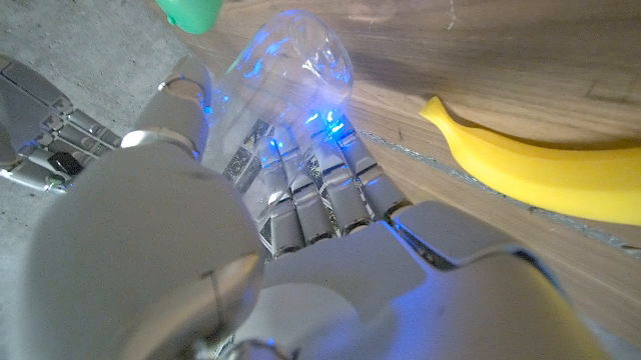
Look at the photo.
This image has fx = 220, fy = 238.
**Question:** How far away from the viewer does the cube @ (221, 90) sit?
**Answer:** I can't find the cube in this picture.

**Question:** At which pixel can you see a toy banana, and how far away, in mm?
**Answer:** (531, 160), 143 millimeters

